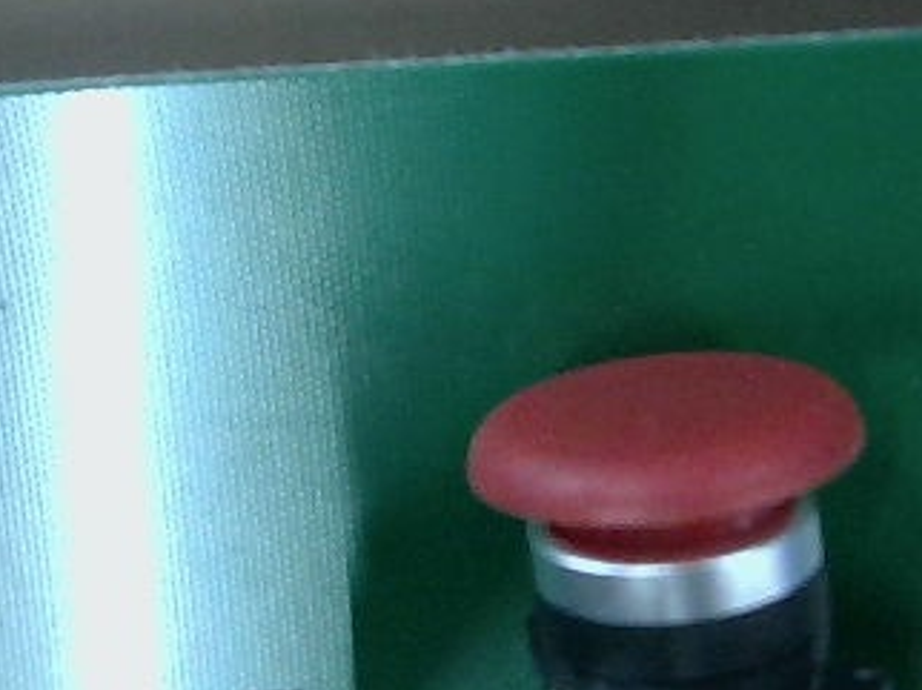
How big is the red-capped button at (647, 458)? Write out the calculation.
Physical span ≈ 4.0 cm
Opposite edges: (472, 480), (864, 433)
Span in pixels = √((864 - 472)² + (480 - 433)²) = 395 px
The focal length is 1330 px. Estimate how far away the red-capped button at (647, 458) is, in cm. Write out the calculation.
Distance = focal length × physical span / span in pixels = 1330 × 4.0 / 395 = 13.5 cm
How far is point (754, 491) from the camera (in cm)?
12.8
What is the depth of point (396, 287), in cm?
15.2
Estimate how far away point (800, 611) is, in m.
0.134
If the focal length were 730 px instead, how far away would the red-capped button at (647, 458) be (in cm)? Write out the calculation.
Distance = focal length × physical span / span in pixels = 730 × 4.0 / 395 = 7.4 cm
